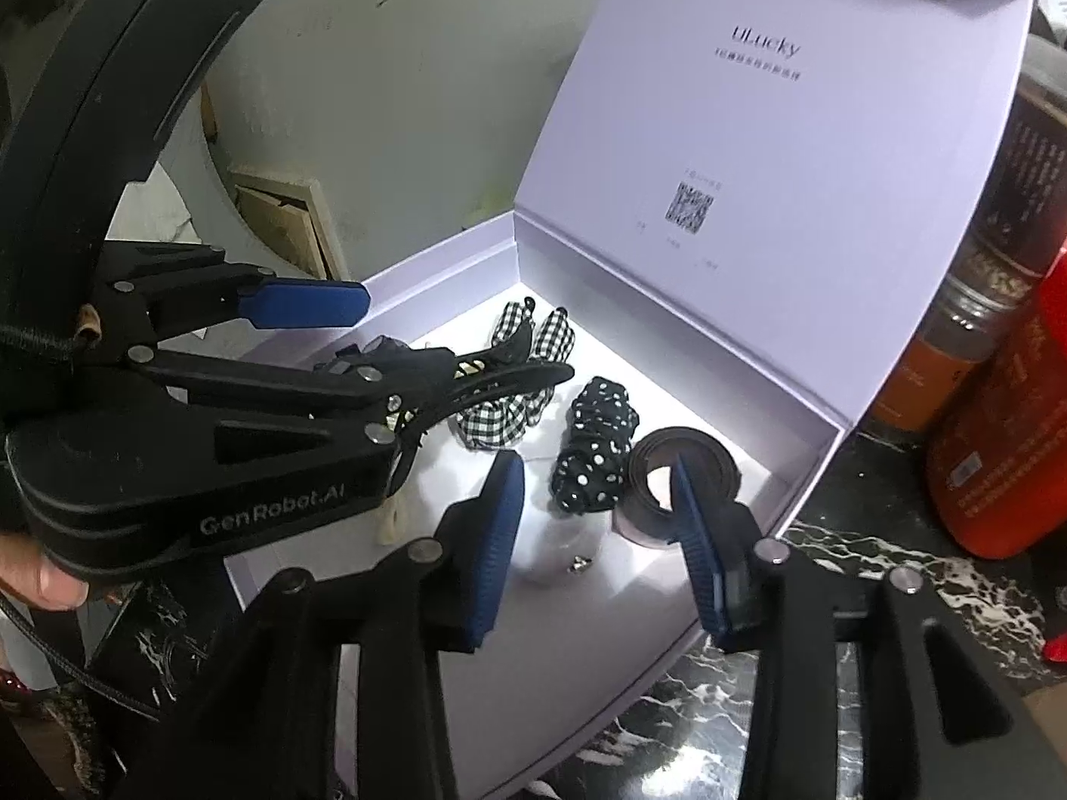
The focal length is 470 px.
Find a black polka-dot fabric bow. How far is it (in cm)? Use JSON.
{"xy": [593, 460], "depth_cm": 16.7}
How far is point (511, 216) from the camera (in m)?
0.277
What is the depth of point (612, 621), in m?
0.167
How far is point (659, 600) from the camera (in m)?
0.173
